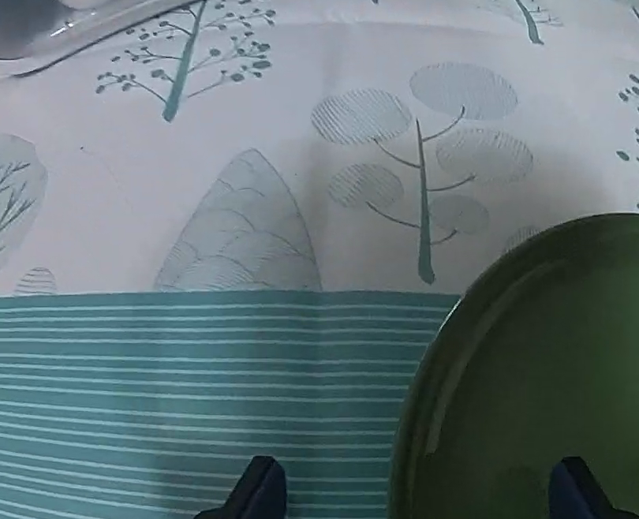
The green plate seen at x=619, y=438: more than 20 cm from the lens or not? no
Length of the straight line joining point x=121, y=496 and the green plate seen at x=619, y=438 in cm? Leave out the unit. 14.9
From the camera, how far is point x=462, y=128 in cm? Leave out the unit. 17.5
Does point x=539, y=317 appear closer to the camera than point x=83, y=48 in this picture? yes
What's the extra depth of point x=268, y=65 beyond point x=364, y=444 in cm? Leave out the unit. 7.0
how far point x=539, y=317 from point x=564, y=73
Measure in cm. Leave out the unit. 13.1
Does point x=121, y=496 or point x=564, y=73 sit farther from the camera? point x=564, y=73
